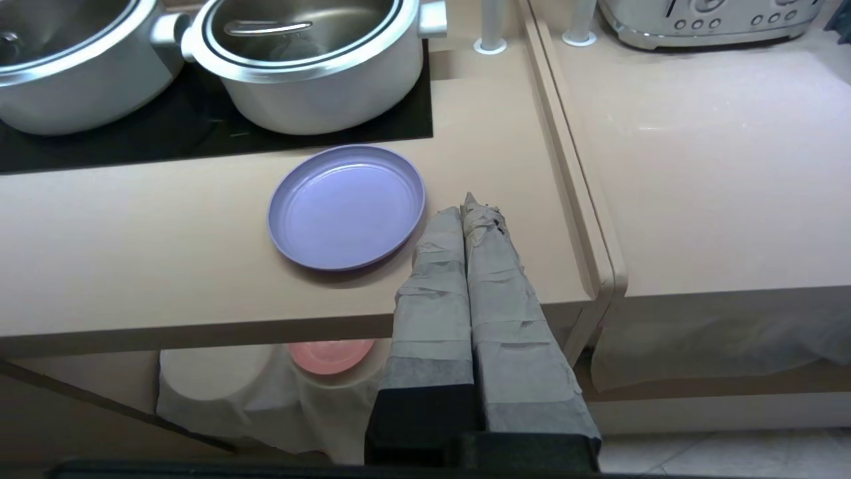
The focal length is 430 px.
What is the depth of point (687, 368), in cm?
85.6
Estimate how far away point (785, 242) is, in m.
0.467
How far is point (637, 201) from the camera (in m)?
0.517
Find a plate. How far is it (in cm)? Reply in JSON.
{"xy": [347, 207], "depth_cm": 54.9}
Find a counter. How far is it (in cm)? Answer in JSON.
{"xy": [133, 267], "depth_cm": 53.0}
